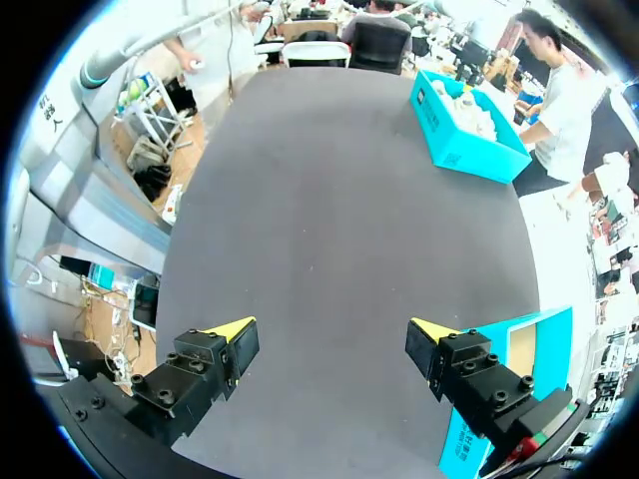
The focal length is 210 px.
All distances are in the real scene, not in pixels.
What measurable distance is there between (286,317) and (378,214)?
27.3cm

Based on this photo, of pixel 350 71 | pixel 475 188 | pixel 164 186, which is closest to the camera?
pixel 475 188

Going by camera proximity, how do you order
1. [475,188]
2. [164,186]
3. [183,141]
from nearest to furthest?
[475,188]
[164,186]
[183,141]

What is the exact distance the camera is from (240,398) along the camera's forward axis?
288 mm

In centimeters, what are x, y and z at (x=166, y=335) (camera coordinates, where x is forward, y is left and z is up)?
(31.3, 36.0, -19.4)

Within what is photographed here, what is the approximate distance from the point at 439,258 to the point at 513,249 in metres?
0.27

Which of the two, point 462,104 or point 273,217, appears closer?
point 273,217

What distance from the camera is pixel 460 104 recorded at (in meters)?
0.49

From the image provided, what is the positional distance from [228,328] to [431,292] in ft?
1.24

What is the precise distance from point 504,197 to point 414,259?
0.41m

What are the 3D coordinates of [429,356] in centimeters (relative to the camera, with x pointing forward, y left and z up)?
(8.0, -4.5, -5.2)

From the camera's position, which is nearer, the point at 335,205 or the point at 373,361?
the point at 373,361

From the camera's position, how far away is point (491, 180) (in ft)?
1.60

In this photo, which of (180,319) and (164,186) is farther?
(164,186)

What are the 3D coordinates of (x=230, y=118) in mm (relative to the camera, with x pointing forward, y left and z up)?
(534, 338, 416)

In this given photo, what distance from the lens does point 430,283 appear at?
378mm

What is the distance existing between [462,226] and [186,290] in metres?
0.63

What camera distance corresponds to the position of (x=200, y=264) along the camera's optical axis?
0.37 metres

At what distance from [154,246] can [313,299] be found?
0.68m

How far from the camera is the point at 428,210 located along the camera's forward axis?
435mm

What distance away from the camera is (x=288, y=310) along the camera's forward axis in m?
0.35

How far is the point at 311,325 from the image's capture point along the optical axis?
34.7 cm

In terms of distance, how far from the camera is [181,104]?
1.60 meters
